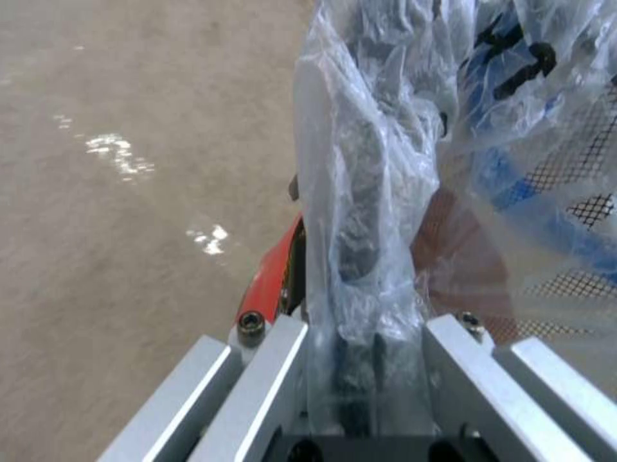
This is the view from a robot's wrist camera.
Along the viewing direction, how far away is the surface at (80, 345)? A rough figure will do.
35 cm.
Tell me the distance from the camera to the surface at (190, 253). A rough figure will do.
45 cm.
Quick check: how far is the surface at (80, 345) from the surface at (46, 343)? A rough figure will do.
3 cm.
